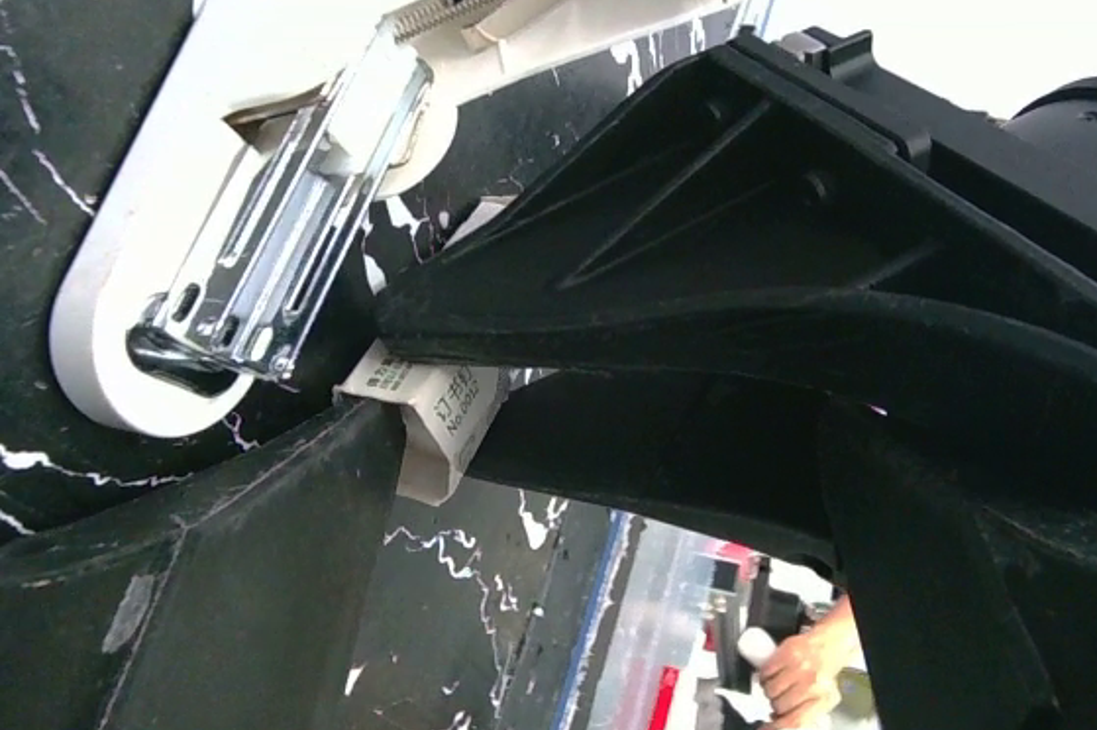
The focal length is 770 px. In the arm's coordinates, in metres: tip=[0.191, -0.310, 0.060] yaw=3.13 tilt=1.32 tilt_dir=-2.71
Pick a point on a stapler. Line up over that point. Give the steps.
Stapler: pixel (324, 69)
Going straight down, the gripper lands at: (480, 387)
Error right in the picture ≈ -0.039 m
Error up in the picture ≈ 0.068 m
Picture right, in the arm's axes = (cos(yaw), sin(yaw)) = (cos(3.13), sin(3.13)) = (-1.000, 0.012)
Picture up, in the arm's axes = (-sin(yaw), cos(yaw)) = (-0.012, -1.000)
Move = error right * picture right + error up * picture up = -0.039 * (-1.000, 0.012) + 0.068 * (-0.012, -1.000) = (0.038, -0.068) m
Target = tip + move = (0.191, -0.310) + (0.038, -0.068) = (0.229, -0.378) m
Length of the move = sqrt(0.038^2 + (-0.068)^2) = 0.078 m
Lined up already (within 0.02 m)? 0.078 >= 0.02, so no
